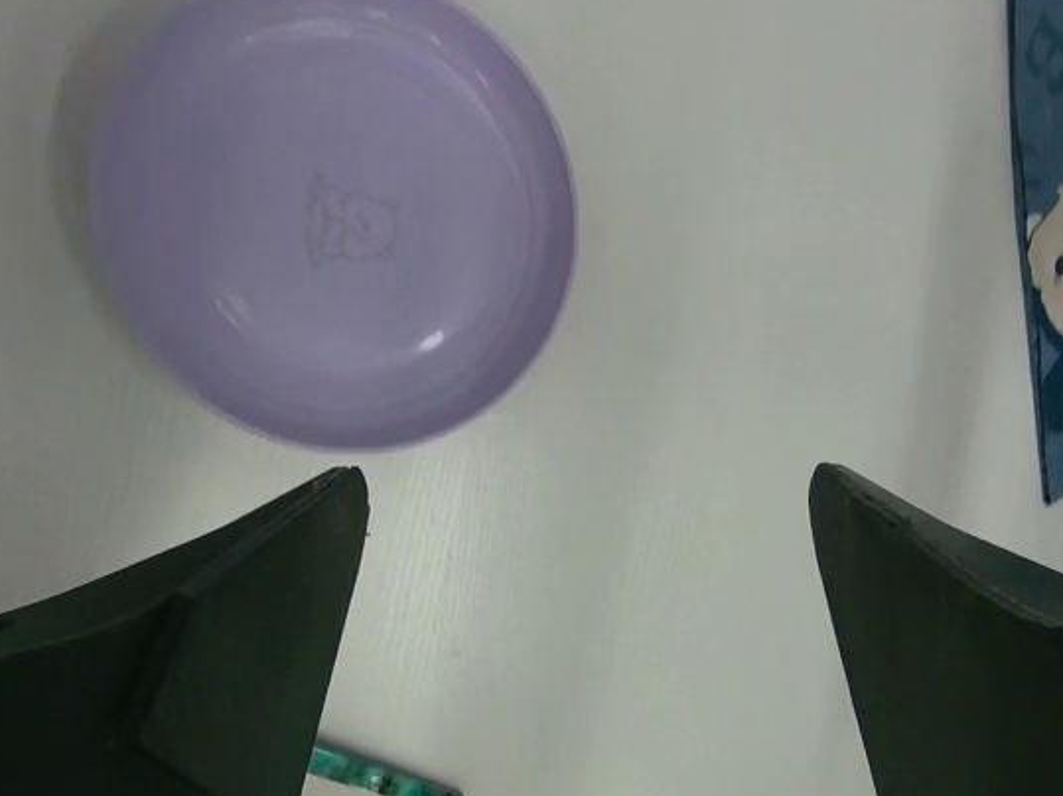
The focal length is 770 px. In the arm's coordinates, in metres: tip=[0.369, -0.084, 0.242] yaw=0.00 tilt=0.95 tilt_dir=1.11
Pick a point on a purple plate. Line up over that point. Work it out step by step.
Purple plate: pixel (336, 190)
Where the gripper would land: (325, 403)
Error right in the image ≈ 0.006 m
Error up in the image ≈ 0.093 m
Image right, in the arm's axes = (cos(yaw), sin(yaw)) = (cos(0.00), sin(0.00)) = (1.000, 0.000)
Image up, in the arm's axes = (-sin(yaw), cos(yaw)) = (0.000, 1.000)
Move = error right · image right + error up · image up = 0.006 · (1.000, 0.000) + 0.093 · (0.000, 1.000) = (0.006, 0.093) m
New position = tip + move = (0.369, -0.084) + (0.006, 0.093) = (0.375, 0.009) m
Distance to move = √(0.006² + 0.093²) = 0.093 m
Lined up already (within 0.02 m)? 0.093 ≥ 0.02, so no
